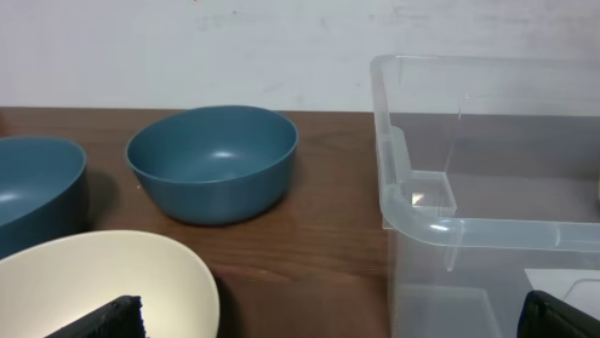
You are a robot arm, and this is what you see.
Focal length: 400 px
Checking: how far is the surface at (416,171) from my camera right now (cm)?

approximately 43.6cm

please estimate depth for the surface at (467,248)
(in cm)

approximately 17.4cm

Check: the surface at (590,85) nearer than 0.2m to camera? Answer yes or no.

no

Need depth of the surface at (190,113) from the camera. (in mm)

approximately 468mm

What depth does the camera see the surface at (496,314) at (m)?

approximately 0.203m

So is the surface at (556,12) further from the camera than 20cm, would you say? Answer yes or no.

yes

